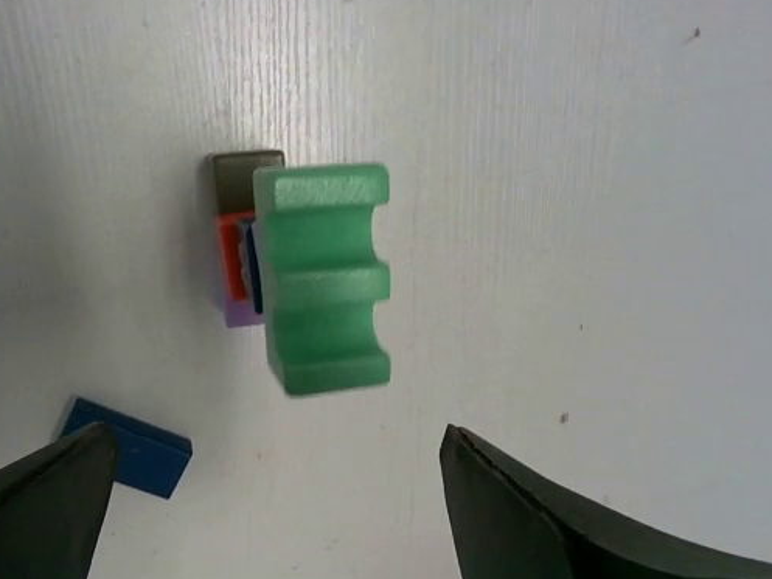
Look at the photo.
Suppose we store range-from-camera for the blue rectangular wooden block at pixel (x=156, y=455) and the green stepped block at pixel (x=325, y=277). Which gets the maximum of the two ranges, the blue rectangular wooden block at pixel (x=156, y=455) or the green stepped block at pixel (x=325, y=277)? -> the blue rectangular wooden block
Approaching the green stepped block at pixel (x=325, y=277) to sweep it over to the blue rectangular wooden block at pixel (x=156, y=455): come at it from the right or left, in camera terms? -> right
If a sensor reports each object's distance from the lens in meters, which reading would be lower, the green stepped block at pixel (x=325, y=277) or the blue rectangular wooden block at pixel (x=156, y=455)? -> the green stepped block
To set a block down between the green stepped block at pixel (x=325, y=277) and the blue rectangular wooden block at pixel (x=156, y=455) in the image, which side of the green stepped block at pixel (x=325, y=277) should it go on, left or right? -> left
Suppose you tipped the photo onto its side so its top edge faced right. Which of the green stepped block at pixel (x=325, y=277) or the blue rectangular wooden block at pixel (x=156, y=455) would sit nearer the left edge? -> the blue rectangular wooden block
